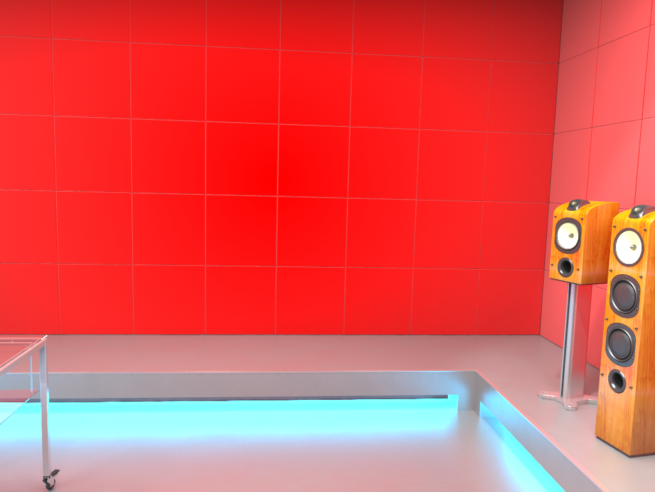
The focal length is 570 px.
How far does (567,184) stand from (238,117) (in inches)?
91.5

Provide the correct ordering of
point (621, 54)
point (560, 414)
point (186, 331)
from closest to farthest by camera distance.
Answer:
point (560, 414), point (621, 54), point (186, 331)

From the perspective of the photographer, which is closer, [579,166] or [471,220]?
[579,166]

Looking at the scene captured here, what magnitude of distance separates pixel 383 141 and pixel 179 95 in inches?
56.8

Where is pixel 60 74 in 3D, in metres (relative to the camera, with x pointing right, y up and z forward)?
(-1.78, 1.14, 3.77)

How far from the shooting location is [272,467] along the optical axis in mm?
2705

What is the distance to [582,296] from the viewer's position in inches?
114

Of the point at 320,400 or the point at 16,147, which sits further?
the point at 16,147

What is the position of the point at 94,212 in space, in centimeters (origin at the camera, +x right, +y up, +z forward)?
(-160, 23, 389)

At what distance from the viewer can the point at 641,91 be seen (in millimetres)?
3156

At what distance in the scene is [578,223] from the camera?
2795mm

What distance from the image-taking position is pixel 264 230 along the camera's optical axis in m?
4.02

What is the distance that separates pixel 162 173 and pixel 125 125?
40 centimetres

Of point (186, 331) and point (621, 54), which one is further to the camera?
point (186, 331)

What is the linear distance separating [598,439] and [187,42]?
336 centimetres

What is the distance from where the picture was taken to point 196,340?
3915mm

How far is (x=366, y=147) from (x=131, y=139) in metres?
1.62

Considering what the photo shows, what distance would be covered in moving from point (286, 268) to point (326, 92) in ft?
4.16

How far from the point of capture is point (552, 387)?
10.5ft

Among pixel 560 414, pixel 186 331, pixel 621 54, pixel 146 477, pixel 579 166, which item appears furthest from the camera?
pixel 186 331

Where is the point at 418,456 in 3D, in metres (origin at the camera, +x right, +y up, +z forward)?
(0.46, -1.06, 2.86)

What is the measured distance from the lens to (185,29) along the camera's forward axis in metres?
3.81

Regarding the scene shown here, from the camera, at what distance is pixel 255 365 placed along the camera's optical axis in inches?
135
